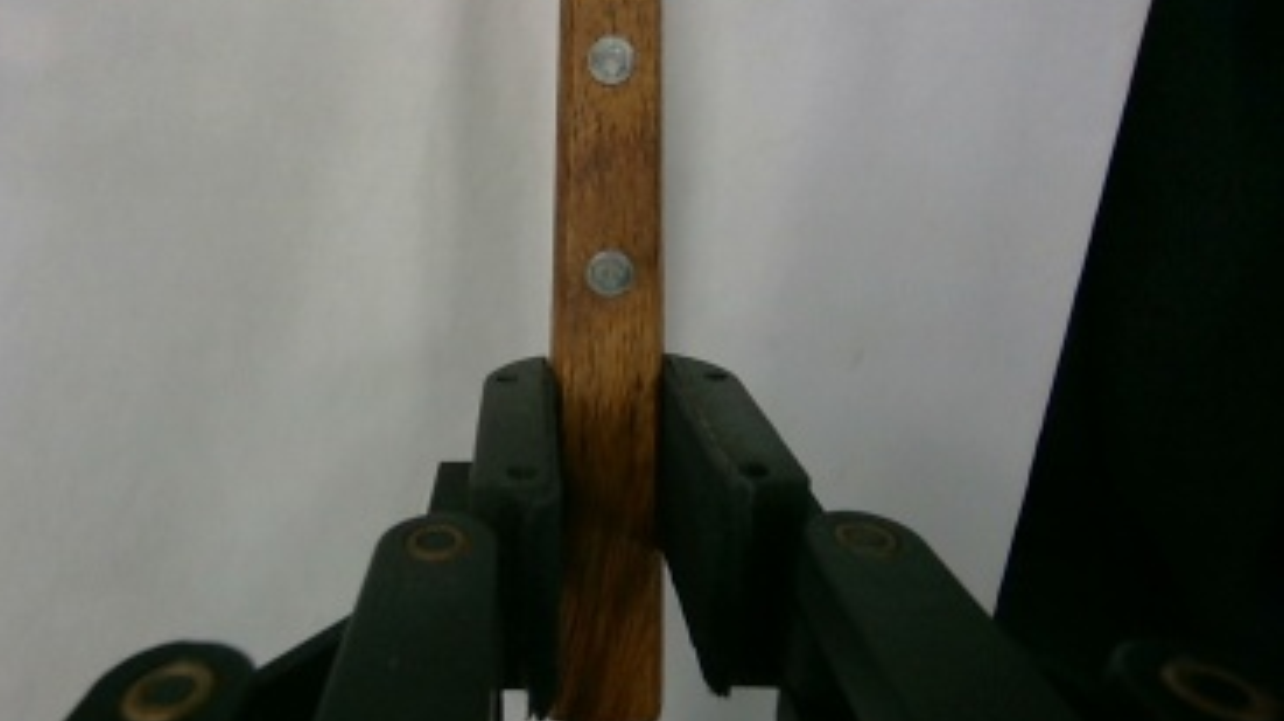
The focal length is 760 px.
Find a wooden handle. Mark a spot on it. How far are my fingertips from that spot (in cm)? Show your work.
Where the fingertips would meet: pixel (606, 418), depth ~ 11.4 cm
Wooden handle: pixel (607, 327), depth ~ 8.7 cm
Forward = object depth - fingertip depth = 8.7 - 11.4 = -2.7 cm
Right of the fingertips ~ -0.2 cm
Down from the fingertips ~ -1.2 cm
Straight-line distance = sqrt(forward**2 + right**2 + down**2) = sqrt((-2.7)**2 + (-0.2)**2 + (-1.2)**2) = 3.0 cm
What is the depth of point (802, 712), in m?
0.066
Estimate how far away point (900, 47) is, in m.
0.135
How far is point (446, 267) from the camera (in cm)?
13.3
